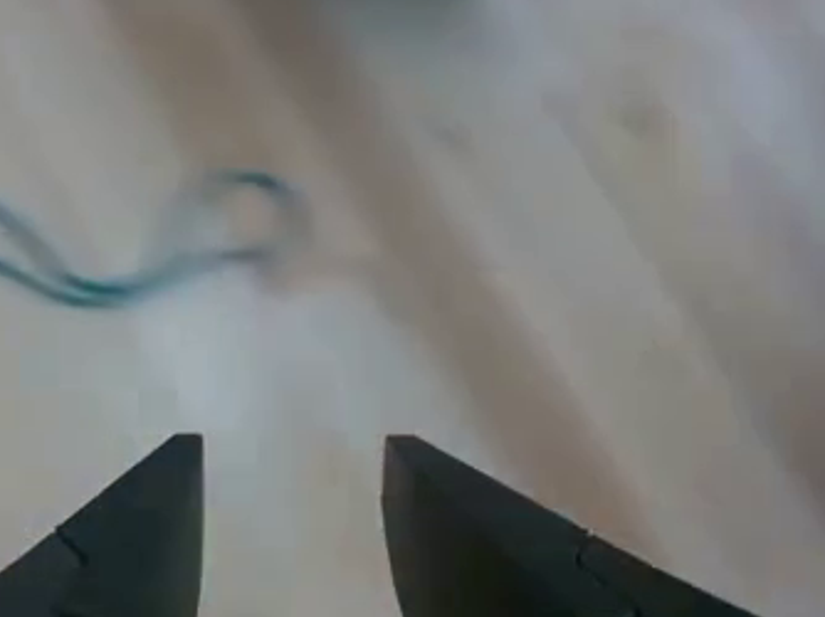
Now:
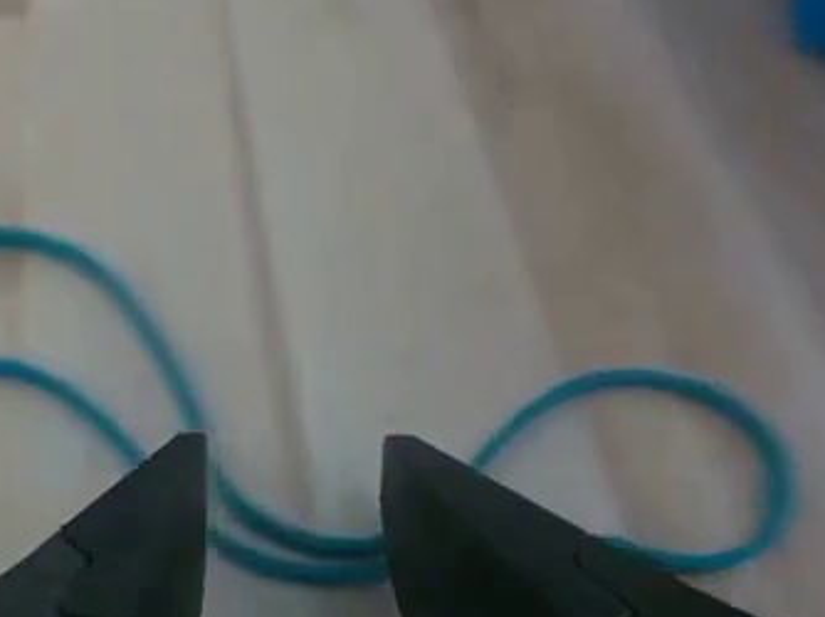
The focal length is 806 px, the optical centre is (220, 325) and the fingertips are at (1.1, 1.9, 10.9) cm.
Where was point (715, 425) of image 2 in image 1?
[276, 198]
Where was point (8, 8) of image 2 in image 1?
out of view
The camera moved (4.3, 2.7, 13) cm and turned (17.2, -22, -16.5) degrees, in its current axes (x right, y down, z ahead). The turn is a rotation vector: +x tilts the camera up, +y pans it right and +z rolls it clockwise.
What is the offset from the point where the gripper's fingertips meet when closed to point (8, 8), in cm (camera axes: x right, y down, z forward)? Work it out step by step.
Same point in image 1: out of view, so can't triangulate
Depth ≈ 17.7 cm
Right of the camera = (x - centre x) × depth / focal length = (8 - 220) × 17.7 / 806 = -4.7 cm
Down from the camera = (y - centre y) × depth / focal length = (8 - 325) × 17.7 / 806 = -7.0 cm
Offset = (right, down, depth) - fingertips = (-4.7, -7.0, 17.7) - (1.1, 1.9, 10.9) = (-5.8, -8.9, 6.8) cm
Would closing now pinch that exact spot? no
